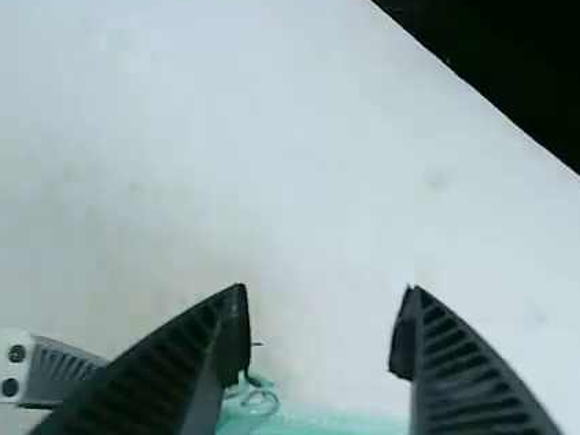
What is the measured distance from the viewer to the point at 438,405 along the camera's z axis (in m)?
0.096

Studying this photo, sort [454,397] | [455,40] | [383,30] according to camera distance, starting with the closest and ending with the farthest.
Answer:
[454,397]
[383,30]
[455,40]

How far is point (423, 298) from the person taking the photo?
13.2 centimetres

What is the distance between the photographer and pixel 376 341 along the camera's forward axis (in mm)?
391

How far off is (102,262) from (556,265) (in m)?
0.313

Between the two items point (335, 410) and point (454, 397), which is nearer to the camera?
point (454, 397)

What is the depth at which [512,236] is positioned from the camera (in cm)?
44.9

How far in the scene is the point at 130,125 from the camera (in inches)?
16.45

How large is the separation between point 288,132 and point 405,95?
0.106 m

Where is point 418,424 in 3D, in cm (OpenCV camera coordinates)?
(1.9, 3.1, 9.4)

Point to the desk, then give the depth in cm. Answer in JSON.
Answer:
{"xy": [91, 110], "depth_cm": 41.6}

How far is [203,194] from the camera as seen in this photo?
0.408 meters

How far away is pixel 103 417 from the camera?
90 mm

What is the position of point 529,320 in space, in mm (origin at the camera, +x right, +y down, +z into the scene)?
(163, 70, 421)

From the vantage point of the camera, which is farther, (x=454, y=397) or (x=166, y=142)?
(x=166, y=142)

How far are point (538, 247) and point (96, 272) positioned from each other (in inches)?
12.05

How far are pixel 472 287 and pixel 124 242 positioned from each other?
233mm

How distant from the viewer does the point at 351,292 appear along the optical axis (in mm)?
401
